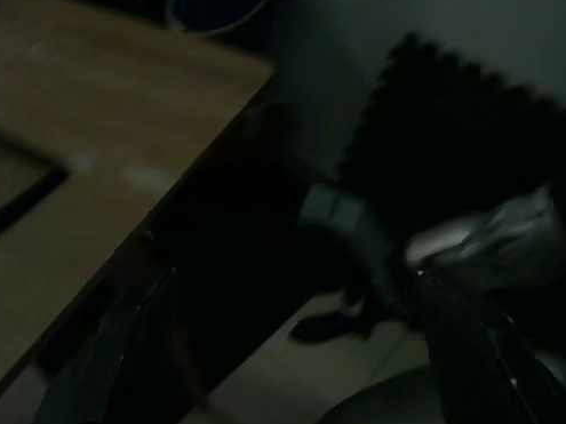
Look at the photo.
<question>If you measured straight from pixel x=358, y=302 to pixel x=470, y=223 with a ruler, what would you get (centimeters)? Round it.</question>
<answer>11 cm.</answer>
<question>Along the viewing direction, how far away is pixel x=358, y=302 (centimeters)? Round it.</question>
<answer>38 cm.</answer>
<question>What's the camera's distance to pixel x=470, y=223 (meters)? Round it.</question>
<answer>0.35 m.</answer>
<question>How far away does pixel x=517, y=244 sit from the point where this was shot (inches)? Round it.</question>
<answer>12 in.</answer>
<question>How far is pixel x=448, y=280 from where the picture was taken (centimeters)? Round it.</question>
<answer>10 cm.</answer>
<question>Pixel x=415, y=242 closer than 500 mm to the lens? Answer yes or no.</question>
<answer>Yes.</answer>
